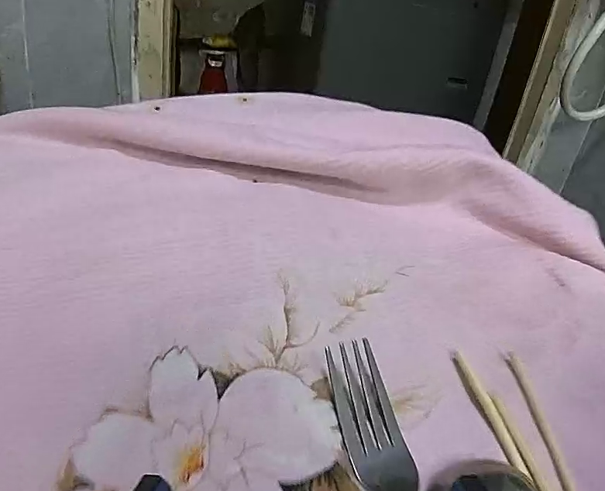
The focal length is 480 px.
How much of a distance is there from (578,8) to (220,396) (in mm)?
902

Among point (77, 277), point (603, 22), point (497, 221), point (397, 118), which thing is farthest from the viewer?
point (603, 22)

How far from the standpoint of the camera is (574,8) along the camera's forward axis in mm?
699

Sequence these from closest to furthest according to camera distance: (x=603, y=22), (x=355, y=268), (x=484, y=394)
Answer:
(x=484, y=394)
(x=355, y=268)
(x=603, y=22)

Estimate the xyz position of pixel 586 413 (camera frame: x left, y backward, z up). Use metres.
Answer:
(-0.135, -0.185, -0.072)

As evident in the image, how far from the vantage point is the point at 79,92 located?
633mm

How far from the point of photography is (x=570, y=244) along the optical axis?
0.917 feet

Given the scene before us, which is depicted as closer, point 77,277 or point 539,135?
point 77,277

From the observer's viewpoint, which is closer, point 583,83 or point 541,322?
point 541,322

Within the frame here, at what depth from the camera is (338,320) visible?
213 mm

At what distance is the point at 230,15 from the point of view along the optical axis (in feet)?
5.618

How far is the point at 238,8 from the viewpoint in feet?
5.742

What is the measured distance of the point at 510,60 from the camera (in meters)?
0.892

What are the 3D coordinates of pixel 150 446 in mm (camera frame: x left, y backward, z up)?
(54, -150, -69)

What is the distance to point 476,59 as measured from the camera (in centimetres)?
115.9

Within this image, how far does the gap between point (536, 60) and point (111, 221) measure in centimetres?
88.0

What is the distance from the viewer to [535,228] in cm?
28.7

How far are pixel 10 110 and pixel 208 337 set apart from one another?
2.059 ft

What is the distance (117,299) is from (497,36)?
126.1cm

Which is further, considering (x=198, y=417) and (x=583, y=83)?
(x=583, y=83)

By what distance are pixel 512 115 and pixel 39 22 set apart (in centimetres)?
87.0

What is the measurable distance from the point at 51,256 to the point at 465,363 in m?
0.210

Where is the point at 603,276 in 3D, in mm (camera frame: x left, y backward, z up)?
(-197, -268, -10)
